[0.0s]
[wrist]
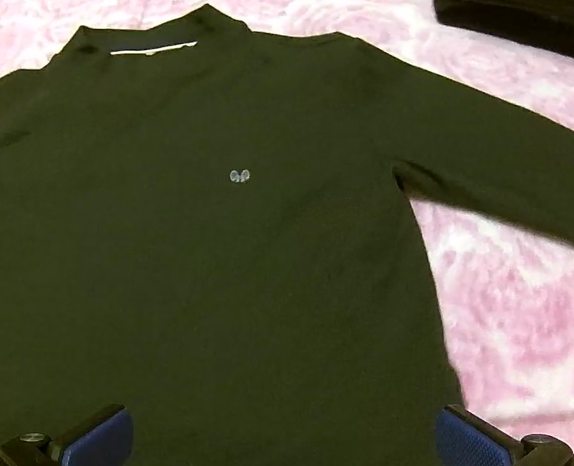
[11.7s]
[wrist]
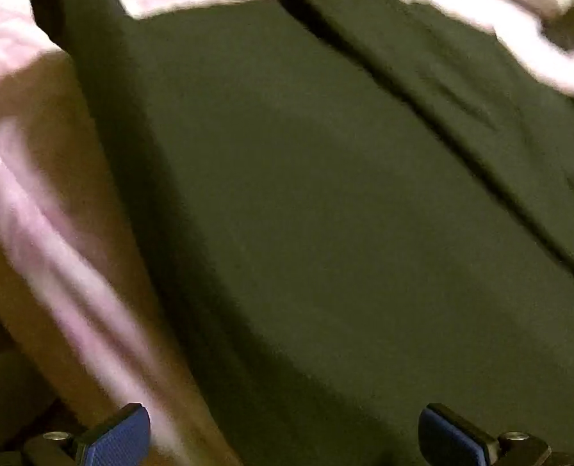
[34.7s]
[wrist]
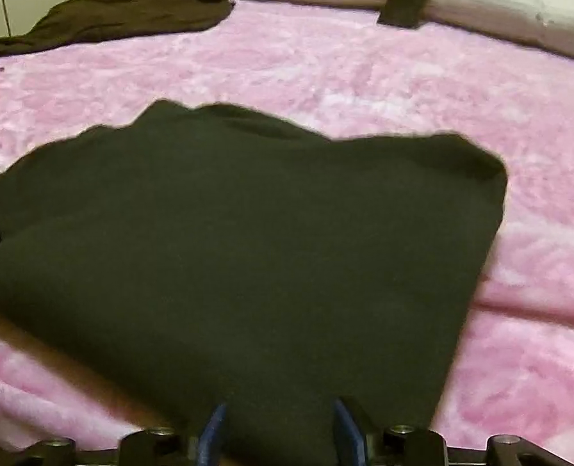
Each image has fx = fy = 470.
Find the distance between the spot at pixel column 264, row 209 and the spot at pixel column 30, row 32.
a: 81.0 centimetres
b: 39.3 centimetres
a: 81.0 centimetres
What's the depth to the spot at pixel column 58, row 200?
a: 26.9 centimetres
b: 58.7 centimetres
a: 26.9 centimetres
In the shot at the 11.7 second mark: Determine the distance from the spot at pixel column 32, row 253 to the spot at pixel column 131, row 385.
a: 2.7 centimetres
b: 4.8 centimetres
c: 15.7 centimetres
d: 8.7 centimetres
d: 8.7 centimetres
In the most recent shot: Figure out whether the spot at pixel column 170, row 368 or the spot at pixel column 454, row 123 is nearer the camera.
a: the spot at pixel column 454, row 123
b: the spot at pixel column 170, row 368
b: the spot at pixel column 170, row 368
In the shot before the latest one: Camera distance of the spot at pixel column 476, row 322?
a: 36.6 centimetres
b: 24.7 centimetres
b: 24.7 centimetres
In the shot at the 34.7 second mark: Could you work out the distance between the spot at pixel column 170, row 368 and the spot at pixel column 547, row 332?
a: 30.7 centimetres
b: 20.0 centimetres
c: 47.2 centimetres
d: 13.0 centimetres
b: 20.0 centimetres
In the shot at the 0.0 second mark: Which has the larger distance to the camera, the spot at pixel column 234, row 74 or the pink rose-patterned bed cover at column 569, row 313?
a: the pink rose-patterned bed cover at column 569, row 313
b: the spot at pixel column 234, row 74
b: the spot at pixel column 234, row 74
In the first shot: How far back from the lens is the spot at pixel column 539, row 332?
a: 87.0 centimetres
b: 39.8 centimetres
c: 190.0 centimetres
b: 39.8 centimetres
